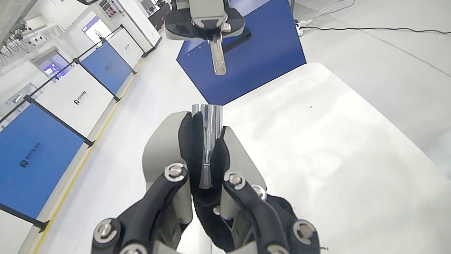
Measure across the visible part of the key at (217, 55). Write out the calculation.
True size ≈ 2.7 cm
Opposite edges: (214, 35), (220, 75)
Size in the image = √((220 - 214)² + (75 - 35)²) = 40 px
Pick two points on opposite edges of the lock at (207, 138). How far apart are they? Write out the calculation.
True size ≈ 5.0 cm
Opposite edges: (207, 103), (207, 188)
Size in the image = 188 - 103 = 85 px
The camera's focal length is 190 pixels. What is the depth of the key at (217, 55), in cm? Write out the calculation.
Depth = focal length · true size / size in the image = 190 · 2.7 / 40 = 12.8 cm
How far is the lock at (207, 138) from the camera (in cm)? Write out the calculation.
Depth = focal length · true size / size in the image = 190 · 5.0 / 85 = 11.2 cm
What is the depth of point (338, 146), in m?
0.38
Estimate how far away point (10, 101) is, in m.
3.65
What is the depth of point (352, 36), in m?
1.51
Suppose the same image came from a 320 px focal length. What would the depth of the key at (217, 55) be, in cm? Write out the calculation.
Depth = focal length · true size / size in the image = 320 · 2.7 / 40 = 21.6 cm
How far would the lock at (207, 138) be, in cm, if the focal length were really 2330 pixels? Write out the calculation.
Depth = focal length · true size / size in the image = 2330 · 5.0 / 85 = 137.1 cm
